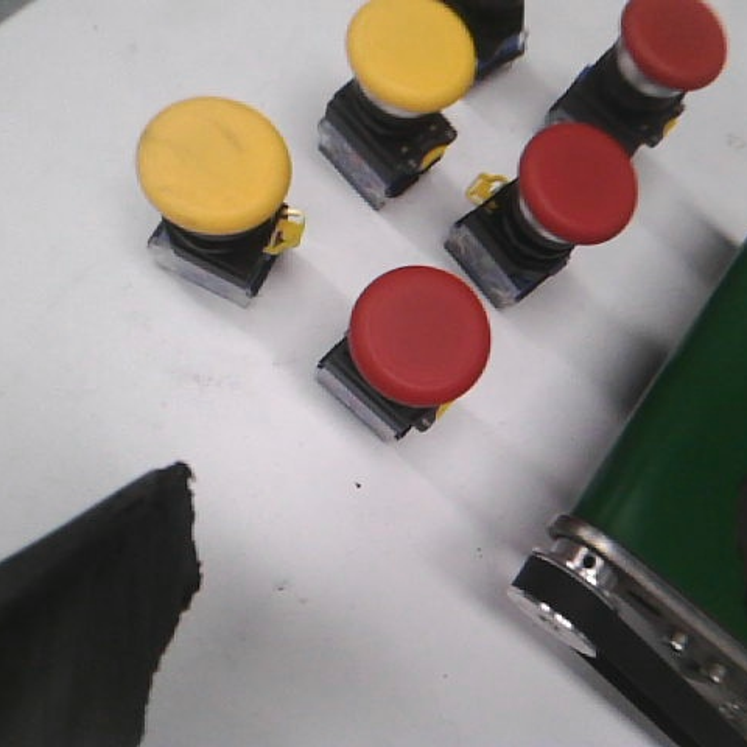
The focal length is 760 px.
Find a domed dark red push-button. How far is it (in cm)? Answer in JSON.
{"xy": [673, 38], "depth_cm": 24.9}
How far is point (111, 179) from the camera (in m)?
0.262
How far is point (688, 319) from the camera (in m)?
0.310
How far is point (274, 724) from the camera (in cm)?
23.3
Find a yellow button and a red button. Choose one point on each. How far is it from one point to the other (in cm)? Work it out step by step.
Yellow button: at (212, 156), depth ≈ 20.0 cm
Red button: at (419, 330), depth ≈ 19.9 cm
Gap in the image plane ≈ 7.0 cm
Depth gap = 20.0 - 19.9 = 0.1 cm
Total distance = √(gap in the image plane² + depth gap²) = √(7.0² + 0.1²) = 7.0 cm
